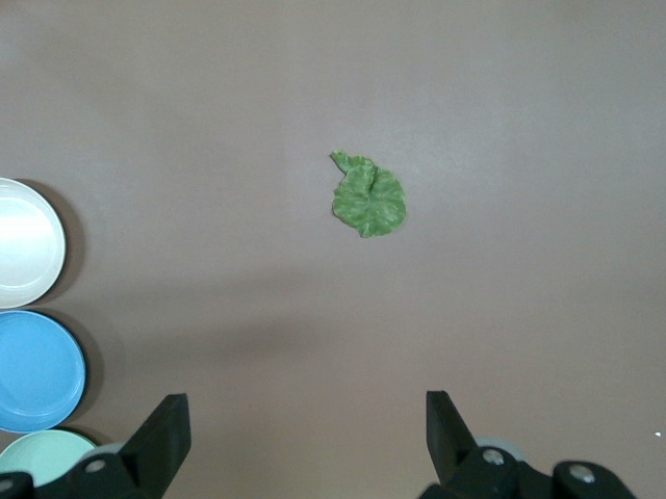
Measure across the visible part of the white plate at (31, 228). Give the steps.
True span ~ 16.8 cm
Edge pixels: (32, 189), (32, 300)
Span in pixels = 300 - 189 = 111 px
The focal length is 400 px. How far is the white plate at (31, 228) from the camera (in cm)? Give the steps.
Depth = focal length * true span / span in pixels = 400 * 16.8 / 111 = 60.5 cm
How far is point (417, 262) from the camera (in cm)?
63.2
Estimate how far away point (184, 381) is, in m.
0.638
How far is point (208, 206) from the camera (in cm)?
61.8
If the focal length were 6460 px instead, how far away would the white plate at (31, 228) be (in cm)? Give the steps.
Depth = focal length * true span / span in pixels = 6460 * 16.8 / 111 = 977.7 cm
